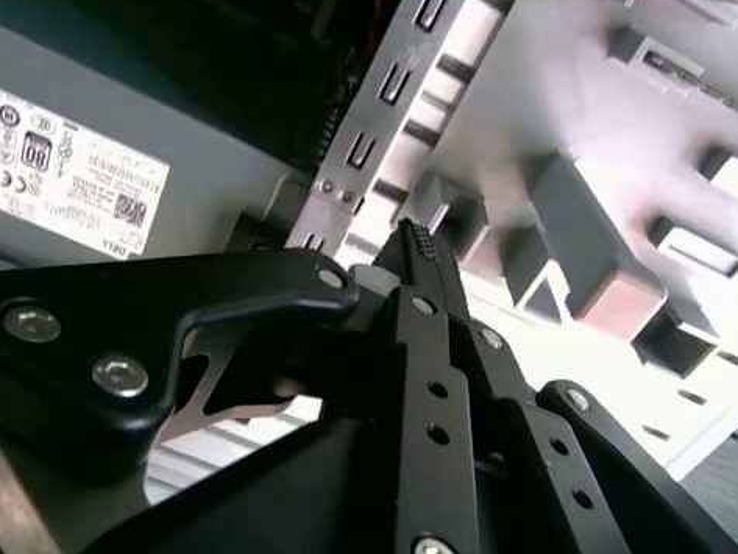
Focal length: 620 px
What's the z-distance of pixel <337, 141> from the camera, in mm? About 187 millimeters.
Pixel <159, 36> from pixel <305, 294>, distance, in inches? About 7.4 inches.
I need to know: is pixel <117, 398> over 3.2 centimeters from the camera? Yes.
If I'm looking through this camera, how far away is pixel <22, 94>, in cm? About 19.7 centimeters.
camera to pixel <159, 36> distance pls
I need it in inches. About 9.9 inches.
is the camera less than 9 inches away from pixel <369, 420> Yes.
